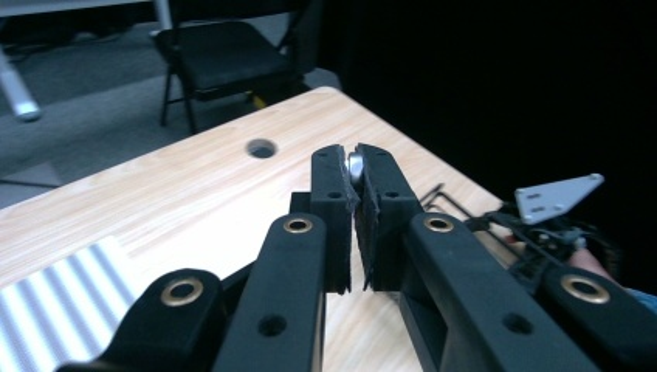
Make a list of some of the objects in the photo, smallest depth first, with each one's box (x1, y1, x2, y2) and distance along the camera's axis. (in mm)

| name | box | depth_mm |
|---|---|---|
| blue striped cloth | [0, 237, 141, 372] | 339 |
| black folding chair | [153, 0, 310, 135] | 1210 |

